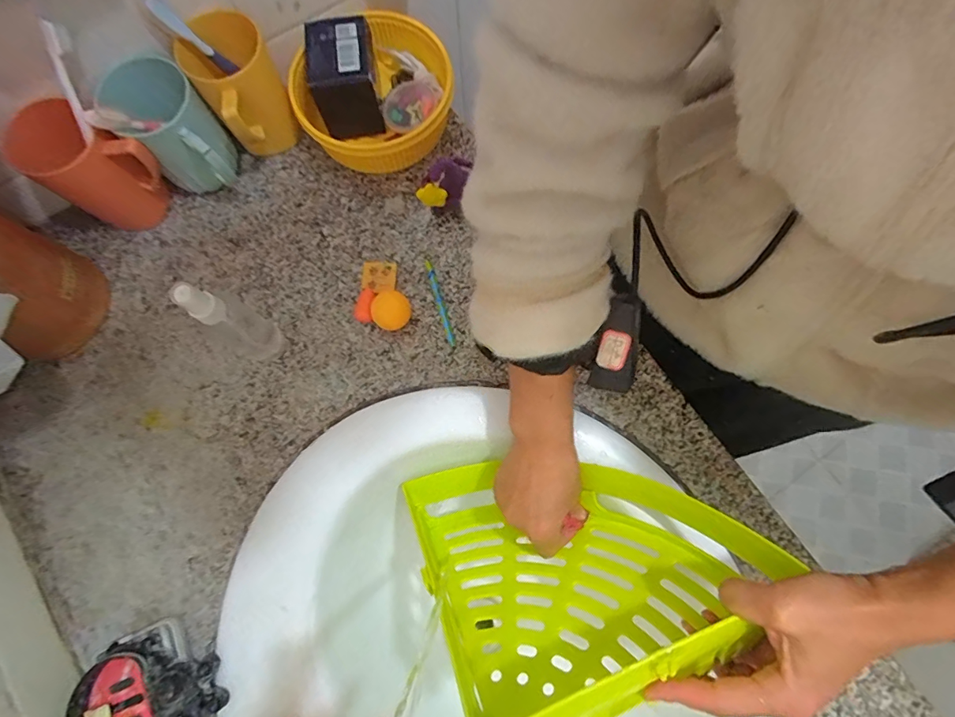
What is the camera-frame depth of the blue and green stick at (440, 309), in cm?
47.5
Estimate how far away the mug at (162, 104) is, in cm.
45.5
